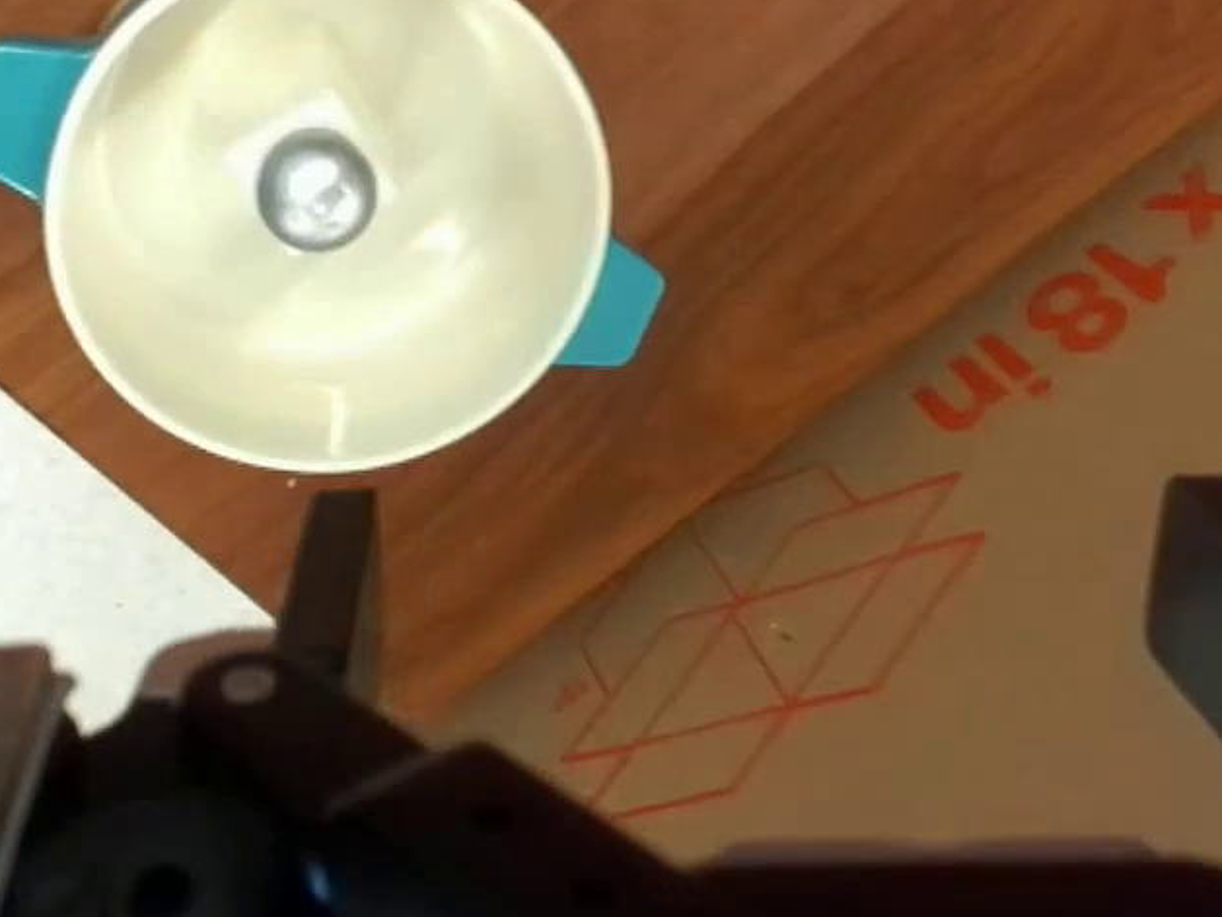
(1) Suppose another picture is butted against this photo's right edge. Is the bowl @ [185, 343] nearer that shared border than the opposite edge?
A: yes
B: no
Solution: B
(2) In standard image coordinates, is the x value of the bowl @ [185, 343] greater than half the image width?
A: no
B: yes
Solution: A
